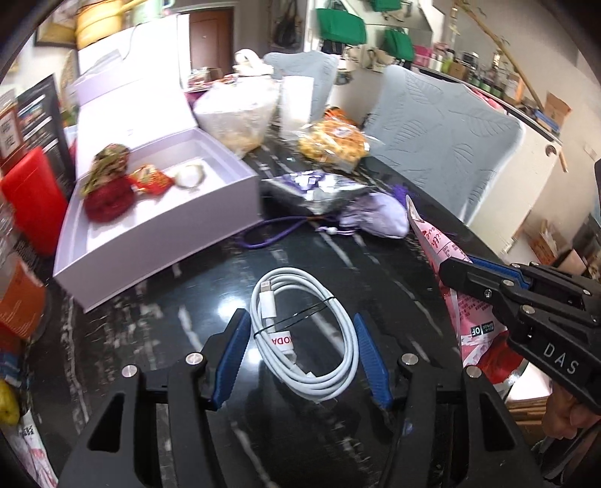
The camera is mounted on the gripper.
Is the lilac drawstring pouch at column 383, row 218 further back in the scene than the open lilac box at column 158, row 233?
Yes
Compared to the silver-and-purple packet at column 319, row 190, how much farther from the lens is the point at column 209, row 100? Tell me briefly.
Roughly 7.9 centimetres.
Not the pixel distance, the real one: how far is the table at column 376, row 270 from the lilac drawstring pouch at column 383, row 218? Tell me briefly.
That's roughly 5.5 centimetres.
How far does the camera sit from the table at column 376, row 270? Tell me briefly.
The depth is 21.5 centimetres.
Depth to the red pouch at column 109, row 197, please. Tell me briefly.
About 21.7 centimetres.
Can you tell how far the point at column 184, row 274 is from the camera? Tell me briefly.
About 19.9 centimetres.
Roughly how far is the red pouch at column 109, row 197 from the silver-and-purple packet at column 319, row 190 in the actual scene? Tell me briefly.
That's roughly 26.8 centimetres.
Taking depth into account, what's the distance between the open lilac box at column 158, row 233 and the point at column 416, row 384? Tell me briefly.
They're about 20.9 centimetres apart.
